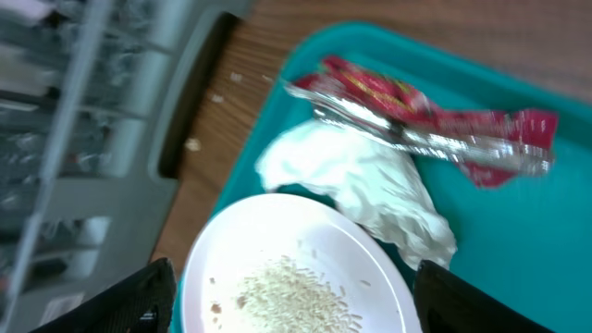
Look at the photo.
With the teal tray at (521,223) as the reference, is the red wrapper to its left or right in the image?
Left
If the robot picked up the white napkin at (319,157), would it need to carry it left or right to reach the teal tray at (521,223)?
Right
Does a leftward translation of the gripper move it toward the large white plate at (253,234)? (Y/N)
Y
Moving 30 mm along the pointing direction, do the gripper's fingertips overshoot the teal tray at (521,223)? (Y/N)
N
